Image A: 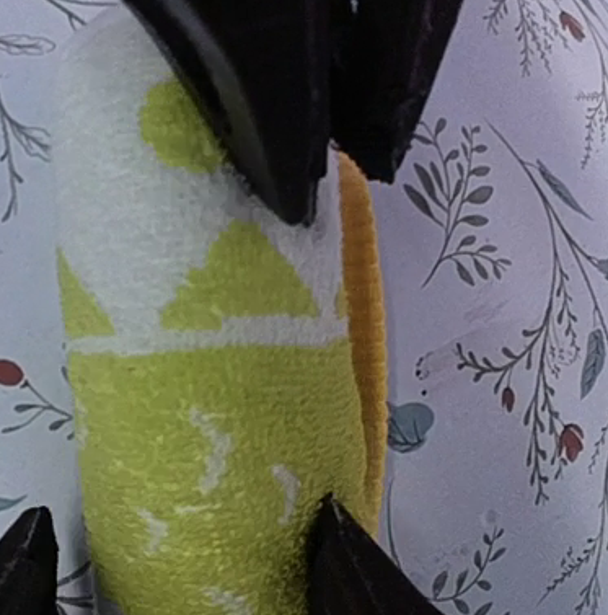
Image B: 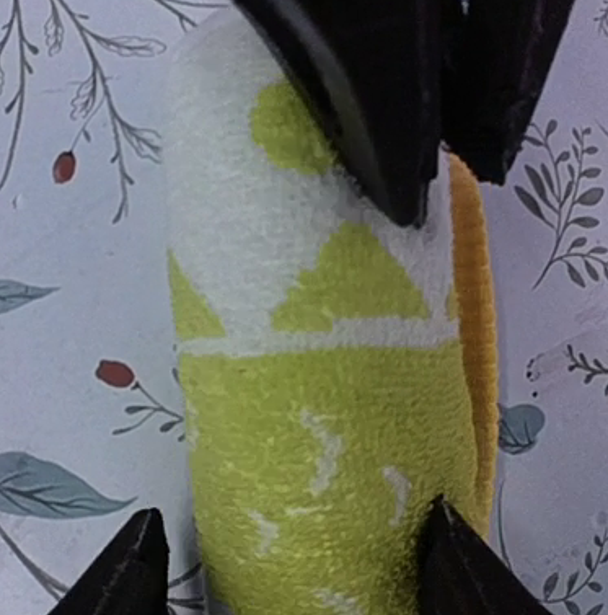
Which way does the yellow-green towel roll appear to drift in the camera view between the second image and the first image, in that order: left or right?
left
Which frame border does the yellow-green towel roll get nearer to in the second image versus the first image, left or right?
right
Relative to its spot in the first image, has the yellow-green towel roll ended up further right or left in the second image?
right
